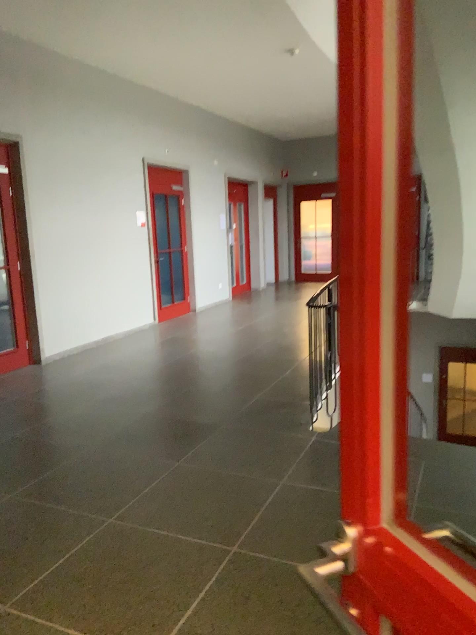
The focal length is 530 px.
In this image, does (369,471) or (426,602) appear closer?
(426,602)

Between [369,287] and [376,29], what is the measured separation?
26 centimetres

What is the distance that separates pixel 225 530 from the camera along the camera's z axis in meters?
2.54

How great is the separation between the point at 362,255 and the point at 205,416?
3656mm

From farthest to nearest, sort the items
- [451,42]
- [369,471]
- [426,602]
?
[451,42], [369,471], [426,602]

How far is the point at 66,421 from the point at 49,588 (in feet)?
6.43

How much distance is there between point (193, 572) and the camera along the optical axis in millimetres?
2238

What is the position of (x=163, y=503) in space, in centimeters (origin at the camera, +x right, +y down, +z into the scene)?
(-39, 103, 281)

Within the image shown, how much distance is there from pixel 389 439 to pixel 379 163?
32cm

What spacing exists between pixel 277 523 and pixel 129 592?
31.0 inches

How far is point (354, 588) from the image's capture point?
663mm

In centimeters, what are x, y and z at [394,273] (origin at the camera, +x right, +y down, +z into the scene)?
(18, -4, 59)

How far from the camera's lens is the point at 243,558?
7.61 ft

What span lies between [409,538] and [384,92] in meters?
0.50

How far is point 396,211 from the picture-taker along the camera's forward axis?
0.57 meters

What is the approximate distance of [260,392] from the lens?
4668 millimetres

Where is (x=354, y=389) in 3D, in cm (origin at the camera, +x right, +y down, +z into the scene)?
(14, 9, 60)

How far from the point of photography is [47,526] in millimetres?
2635

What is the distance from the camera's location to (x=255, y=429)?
3797mm

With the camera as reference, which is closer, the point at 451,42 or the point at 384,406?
the point at 384,406

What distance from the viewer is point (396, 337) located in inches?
23.9

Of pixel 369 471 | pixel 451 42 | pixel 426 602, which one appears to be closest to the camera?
pixel 426 602
